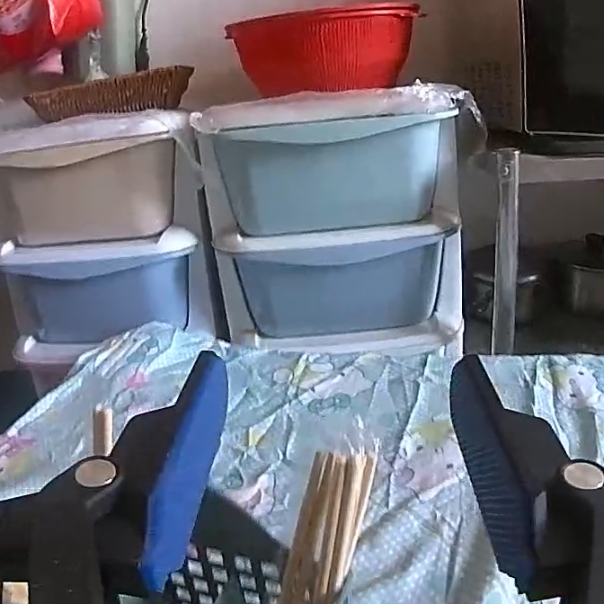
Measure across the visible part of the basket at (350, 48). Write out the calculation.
True size ~ 24.4 cm
Edge pixels: (239, 57), (410, 43)
Size in pixels = sqrt((410 - 239)**2 + (57 - 43)**2) = 172 px
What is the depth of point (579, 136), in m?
0.671
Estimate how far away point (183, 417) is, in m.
0.091
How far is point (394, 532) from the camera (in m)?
0.370
